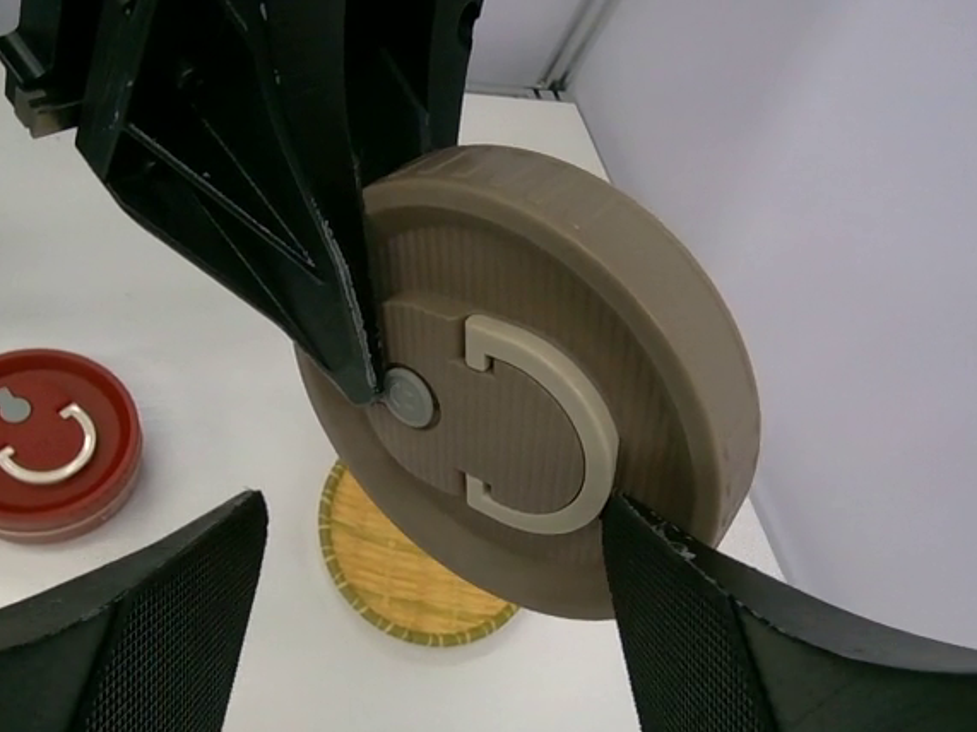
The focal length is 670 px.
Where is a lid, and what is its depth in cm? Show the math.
Location: (31, 435)
Edges: (31, 349), (31, 541)
Apparent size = 541 − 349 = 192 px
Physical size ≈ 11.9 cm
Depth = focal length × physical size ÷ apparent size = 670 × 11.9 ÷ 192 = 41.5 cm
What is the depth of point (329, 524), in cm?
48.7
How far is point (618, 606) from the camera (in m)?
0.141
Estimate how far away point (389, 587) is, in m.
0.489
